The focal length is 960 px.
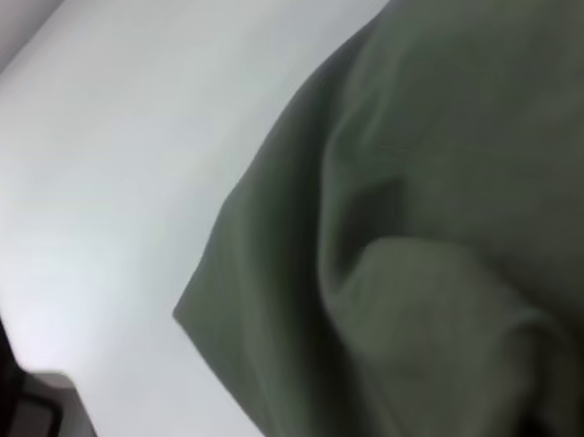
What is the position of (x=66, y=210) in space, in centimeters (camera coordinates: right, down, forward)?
(-13.2, -0.5, 55.4)

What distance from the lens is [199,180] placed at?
46.8 centimetres

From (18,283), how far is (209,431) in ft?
0.755

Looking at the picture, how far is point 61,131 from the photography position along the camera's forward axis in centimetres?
63.9

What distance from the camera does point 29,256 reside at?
0.550 m

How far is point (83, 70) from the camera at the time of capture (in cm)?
68.2

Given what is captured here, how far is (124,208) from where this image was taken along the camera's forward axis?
0.503 metres

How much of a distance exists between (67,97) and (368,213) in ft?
1.276

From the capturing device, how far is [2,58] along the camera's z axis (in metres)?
0.867

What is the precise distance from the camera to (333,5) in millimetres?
483

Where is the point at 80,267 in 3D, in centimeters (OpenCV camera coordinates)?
(-11.1, 2.6, 49.9)

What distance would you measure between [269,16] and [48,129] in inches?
8.29

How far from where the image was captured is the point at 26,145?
0.669 metres

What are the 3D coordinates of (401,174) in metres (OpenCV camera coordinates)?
(0.038, -0.016, 0.343)

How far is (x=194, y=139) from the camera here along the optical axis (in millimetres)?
498
